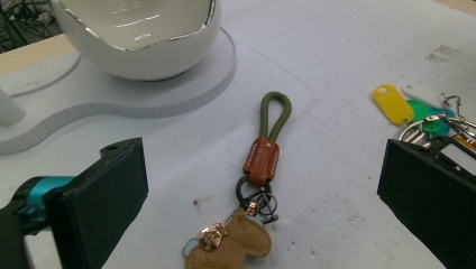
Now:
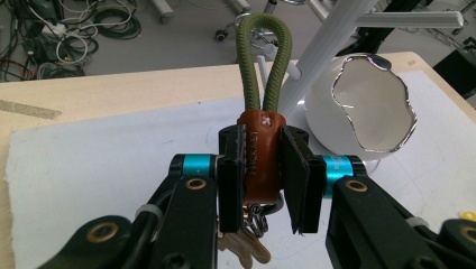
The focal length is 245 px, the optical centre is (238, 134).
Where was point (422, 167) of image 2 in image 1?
[313, 57]
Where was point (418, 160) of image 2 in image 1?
[306, 52]
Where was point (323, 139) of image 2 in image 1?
[101, 65]
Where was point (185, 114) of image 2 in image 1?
out of view
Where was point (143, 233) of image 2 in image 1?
on the gripper
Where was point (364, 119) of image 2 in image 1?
[185, 23]
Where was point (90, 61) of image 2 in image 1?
hidden
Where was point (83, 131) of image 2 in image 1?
out of view
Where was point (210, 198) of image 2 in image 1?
on the gripper
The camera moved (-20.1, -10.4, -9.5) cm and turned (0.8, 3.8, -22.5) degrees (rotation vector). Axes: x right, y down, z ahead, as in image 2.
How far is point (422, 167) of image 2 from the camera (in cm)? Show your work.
Same point in image 1: (313, 57)
Lens distortion: small
Corrected for the turn = (313, 57) rotated by (-0.8, -3.8, 22.5) degrees = (318, 93)
Disparity in x = 318 - 422 = -104 px
Pixels from centre = 318 - 238 = 80 px
Depth = (focal length · move right - pixels from centre · move ahead) / disparity = (245 · (-20.1) - 80 · (-9.5)) / (-104) = (-4924.5 - (-760)) / (-104) = -4164.5 / (-104) = 40.0 cm
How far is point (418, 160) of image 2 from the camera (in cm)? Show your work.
Same point in image 1: (306, 52)
Lens distortion: small
Corrected for the turn = (306, 52) rotated by (-0.8, -3.8, 22.5) degrees = (314, 86)
Disparity in x = 314 - 418 = -104 px
Pixels from centre = 314 - 238 = 76 px
Depth = (focal length · move right - pixels from centre · move ahead) / disparity = (245 · (-20.1) - 76 · (-9.5)) / (-104) = (-4924.5 - (-722)) / (-104) = -4202.5 / (-104) = 40.4 cm
